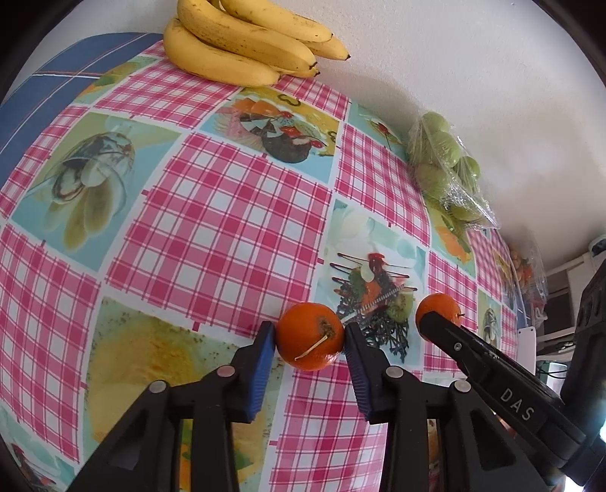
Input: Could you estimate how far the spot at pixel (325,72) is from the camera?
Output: ~23.8 centimetres
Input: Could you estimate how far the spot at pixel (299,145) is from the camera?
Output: ~18.4 centimetres
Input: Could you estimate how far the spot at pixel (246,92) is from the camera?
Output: ~18.3 centimetres
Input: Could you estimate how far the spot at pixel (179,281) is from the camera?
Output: ~11.6 centimetres
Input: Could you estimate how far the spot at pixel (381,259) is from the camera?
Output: ~18.8 centimetres
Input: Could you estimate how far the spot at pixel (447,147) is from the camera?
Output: ~20.6 centimetres
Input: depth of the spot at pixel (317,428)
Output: ~12.5 centimetres
